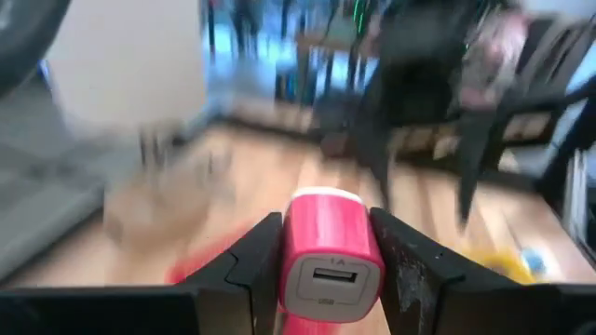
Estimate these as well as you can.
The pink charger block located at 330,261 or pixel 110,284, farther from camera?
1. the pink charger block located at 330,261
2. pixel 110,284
2
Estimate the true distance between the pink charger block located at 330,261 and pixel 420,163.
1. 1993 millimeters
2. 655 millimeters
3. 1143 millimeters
2
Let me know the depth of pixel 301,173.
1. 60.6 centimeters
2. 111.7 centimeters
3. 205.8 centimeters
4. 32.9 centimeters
1
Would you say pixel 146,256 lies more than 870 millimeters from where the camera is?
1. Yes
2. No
2
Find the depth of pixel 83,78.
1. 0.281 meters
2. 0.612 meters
1
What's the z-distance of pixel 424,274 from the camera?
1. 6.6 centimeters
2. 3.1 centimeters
1
